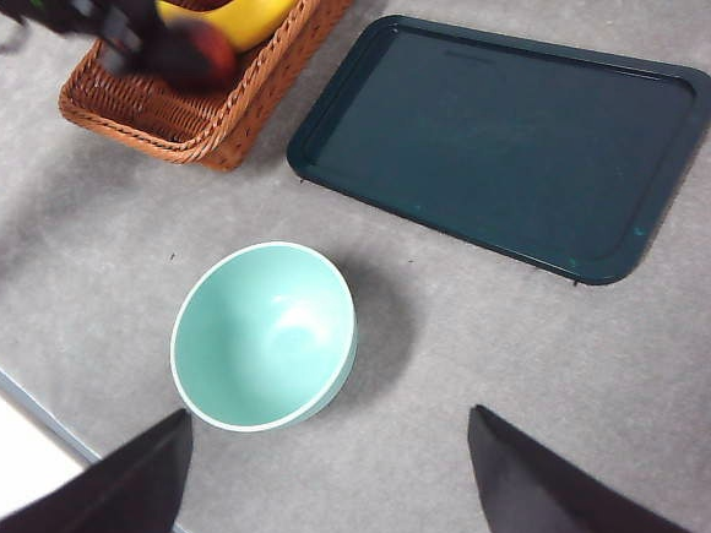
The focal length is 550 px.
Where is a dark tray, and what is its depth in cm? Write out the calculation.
Position in the image: (504, 136)
Opposite edges: (338, 67), (678, 191)
Span in pixels = √((678 - 338)² + (191 - 67)²) = 362 px
Actual span ≈ 27.2 cm
Distance from the camera = focal length × actual span / span in pixels = 550 × 27.2 / 362 = 41.3 cm
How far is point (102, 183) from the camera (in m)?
0.514
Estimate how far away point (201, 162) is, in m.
0.438
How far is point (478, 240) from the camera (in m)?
0.359
